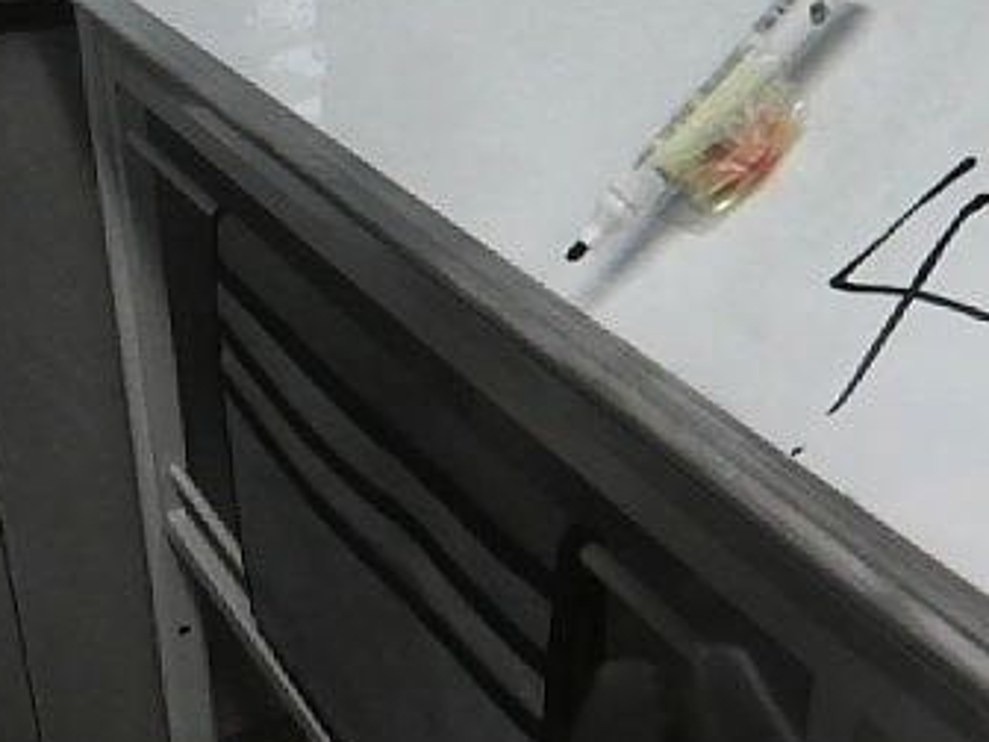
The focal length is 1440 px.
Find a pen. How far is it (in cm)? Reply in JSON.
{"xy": [734, 128], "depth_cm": 43.5}
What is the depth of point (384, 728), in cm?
79.6
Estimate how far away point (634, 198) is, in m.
0.445
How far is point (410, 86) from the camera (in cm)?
58.3
